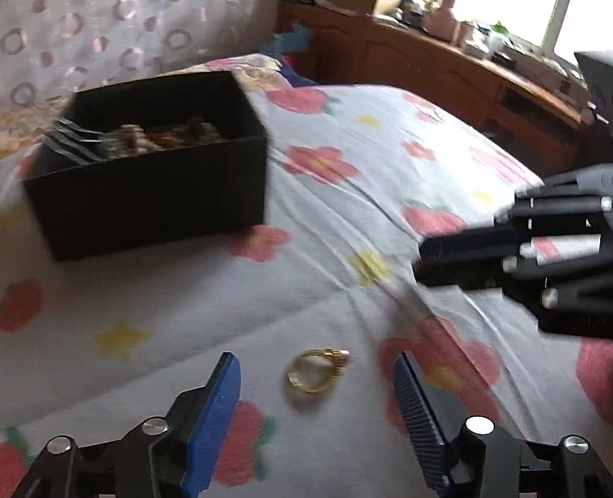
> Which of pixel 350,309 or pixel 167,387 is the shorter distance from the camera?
pixel 167,387
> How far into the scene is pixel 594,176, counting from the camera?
14.5 centimeters
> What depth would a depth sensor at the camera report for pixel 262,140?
15.5 centimeters
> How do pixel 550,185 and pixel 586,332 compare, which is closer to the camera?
pixel 586,332
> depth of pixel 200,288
16.2 centimeters
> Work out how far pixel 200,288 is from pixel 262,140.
7.7 centimeters
